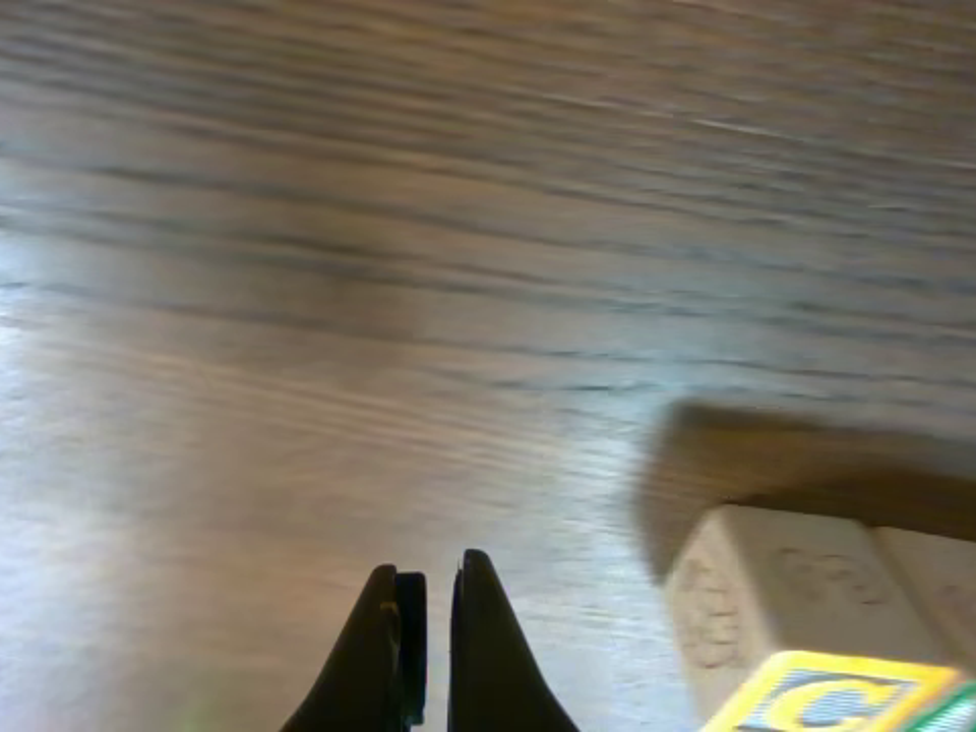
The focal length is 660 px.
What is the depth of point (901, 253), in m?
0.093
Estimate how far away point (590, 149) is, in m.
0.087
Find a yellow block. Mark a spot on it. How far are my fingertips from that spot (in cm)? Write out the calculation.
Where the fingertips would meet: at (408, 601), depth ~ 9.5 cm
Yellow block: at (812, 692), depth ~ 10.0 cm
Forward = object depth - fingertip depth = 10.0 - 9.5 = 0.5 cm
Right of the fingertips ~ 6.2 cm
Down from the fingertips ~ 1.6 cm
Distance = sqrt(forward**2 + right**2 + down**2) = sqrt(0.5**2 + 6.2**2 + 1.6**2) = 6.4 cm
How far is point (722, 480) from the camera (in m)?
0.120
